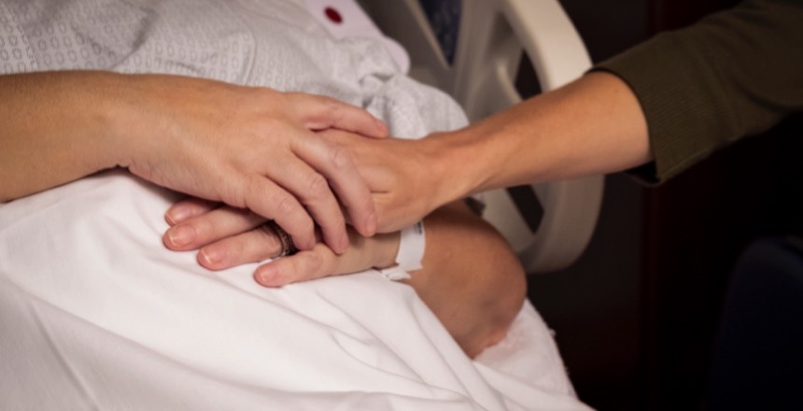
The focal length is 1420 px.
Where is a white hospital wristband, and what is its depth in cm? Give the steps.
Position in the image: (407, 253)
Edge pixels: (394, 280), (423, 221)
Size in pixels = √((423 − 394)² + (280 − 221)²) = 66 px
Physical size ≈ 4.8 cm
Distance from the camera = focal length × physical size ÷ size in pixels = 1420 × 4.8 ÷ 66 = 103.3 cm
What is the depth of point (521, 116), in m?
1.09
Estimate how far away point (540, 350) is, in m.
1.12
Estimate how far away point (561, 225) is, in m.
1.19
